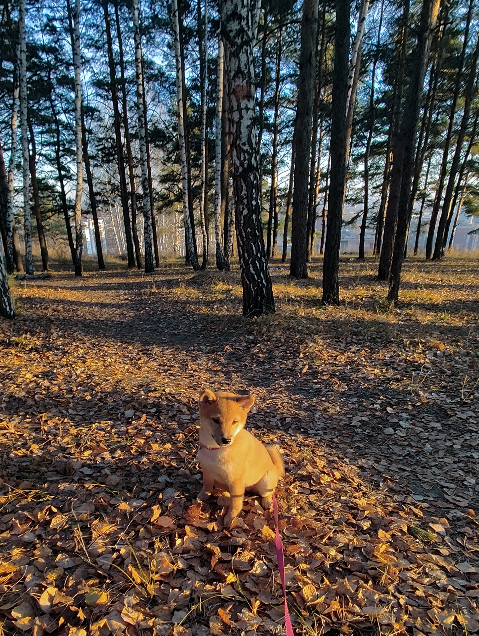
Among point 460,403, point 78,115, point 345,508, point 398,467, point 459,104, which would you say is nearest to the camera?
point 345,508

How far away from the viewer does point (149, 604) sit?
2105 mm

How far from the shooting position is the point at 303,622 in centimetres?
203

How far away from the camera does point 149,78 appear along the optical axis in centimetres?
1923

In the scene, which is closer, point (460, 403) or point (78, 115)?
point (460, 403)

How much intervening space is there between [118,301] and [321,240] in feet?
74.4

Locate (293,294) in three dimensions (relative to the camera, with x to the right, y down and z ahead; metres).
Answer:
(1.76, -0.76, 10.44)

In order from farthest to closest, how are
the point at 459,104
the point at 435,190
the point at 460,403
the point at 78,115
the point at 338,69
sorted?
the point at 435,190
the point at 459,104
the point at 78,115
the point at 338,69
the point at 460,403

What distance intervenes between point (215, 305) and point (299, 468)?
712 centimetres

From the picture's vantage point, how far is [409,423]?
4637mm

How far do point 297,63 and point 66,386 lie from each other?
50.1 ft

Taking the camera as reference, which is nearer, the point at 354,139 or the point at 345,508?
the point at 345,508

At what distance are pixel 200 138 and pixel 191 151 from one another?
2453 mm

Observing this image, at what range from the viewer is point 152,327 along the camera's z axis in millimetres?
9234

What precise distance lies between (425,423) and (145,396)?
13.8 feet

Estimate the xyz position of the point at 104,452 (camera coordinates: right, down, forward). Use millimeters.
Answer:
(-1560, 1554, 3715)

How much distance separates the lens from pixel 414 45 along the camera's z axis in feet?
46.2

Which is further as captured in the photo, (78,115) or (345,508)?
(78,115)

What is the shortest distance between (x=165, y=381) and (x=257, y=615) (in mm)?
4047

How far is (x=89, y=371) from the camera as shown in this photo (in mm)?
6105

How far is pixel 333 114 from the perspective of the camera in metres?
8.51

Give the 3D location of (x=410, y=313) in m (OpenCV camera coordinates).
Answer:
(4.67, -0.11, 8.78)

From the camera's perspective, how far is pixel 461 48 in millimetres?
17344
